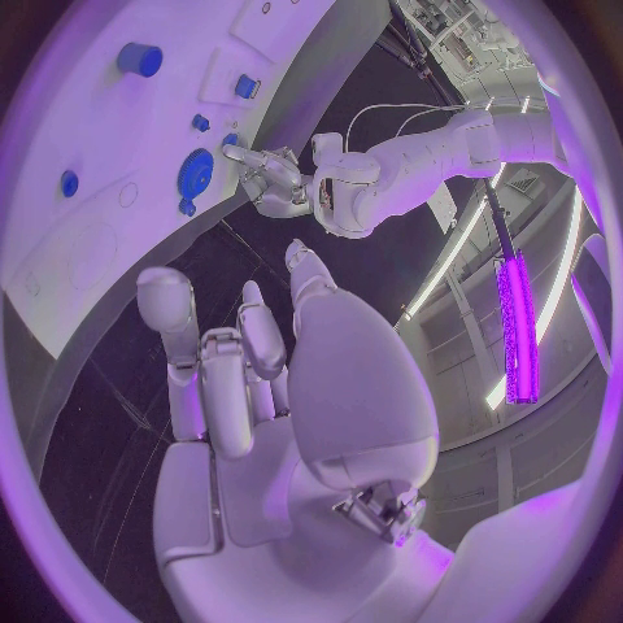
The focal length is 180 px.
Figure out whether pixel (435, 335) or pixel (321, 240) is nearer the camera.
Pixel (321, 240).
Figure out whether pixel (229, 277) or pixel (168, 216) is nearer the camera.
Pixel (168, 216).
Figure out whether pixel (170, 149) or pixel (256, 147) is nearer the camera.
Pixel (170, 149).
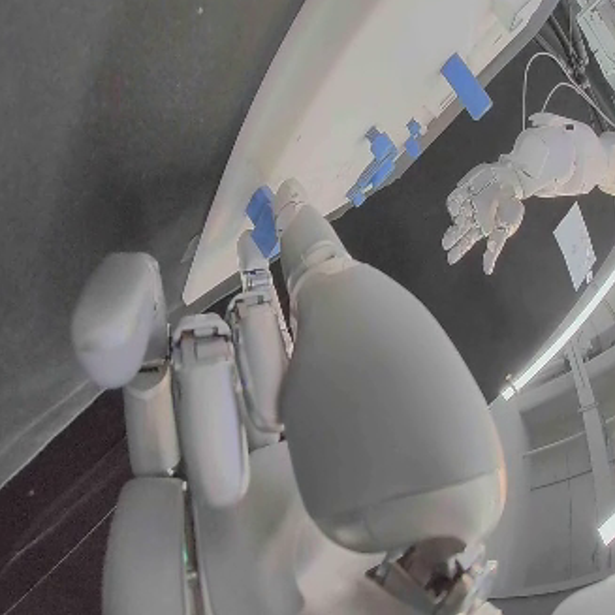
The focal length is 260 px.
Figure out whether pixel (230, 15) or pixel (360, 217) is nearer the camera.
Pixel (230, 15).
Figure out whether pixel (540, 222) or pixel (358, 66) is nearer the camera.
Pixel (358, 66).
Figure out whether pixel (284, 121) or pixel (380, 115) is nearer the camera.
Pixel (284, 121).
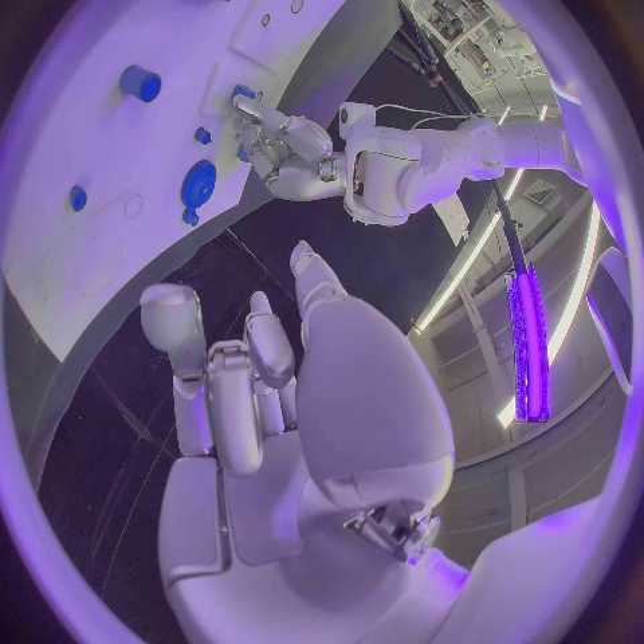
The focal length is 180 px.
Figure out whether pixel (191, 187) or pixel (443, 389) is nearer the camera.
Pixel (191, 187).
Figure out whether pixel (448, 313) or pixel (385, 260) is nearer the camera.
Pixel (385, 260).
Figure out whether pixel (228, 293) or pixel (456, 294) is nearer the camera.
Pixel (228, 293).
